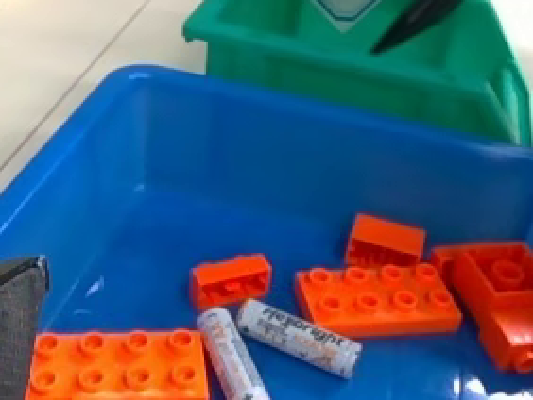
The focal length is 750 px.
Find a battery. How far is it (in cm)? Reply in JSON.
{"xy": [275, 327], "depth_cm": 26.8}
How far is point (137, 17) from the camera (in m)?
0.529
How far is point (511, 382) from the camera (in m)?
0.271
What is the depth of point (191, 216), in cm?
33.2
